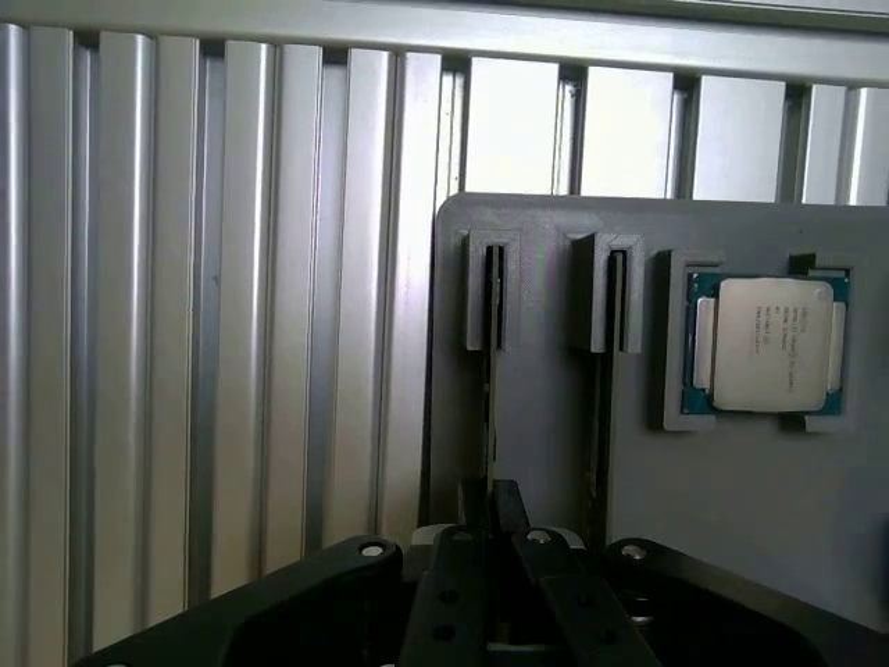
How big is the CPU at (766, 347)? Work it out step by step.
True span ~ 4.2 cm
Endpoints: (765, 412), (768, 277)
Span in pixels = sqrt((768 - 765)**2 + (412 - 277)**2) = 135 px
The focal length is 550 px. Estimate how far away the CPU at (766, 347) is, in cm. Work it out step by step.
Depth = focal length * true span / span in pixels = 550 * 4.2 / 135 = 17.1 cm
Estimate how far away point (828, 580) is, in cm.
18.8
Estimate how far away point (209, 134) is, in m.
0.181
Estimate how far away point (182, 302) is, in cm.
18.2
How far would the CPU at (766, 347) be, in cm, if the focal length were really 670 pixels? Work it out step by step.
Depth = focal length * true span / span in pixels = 670 * 4.2 / 135 = 20.8 cm
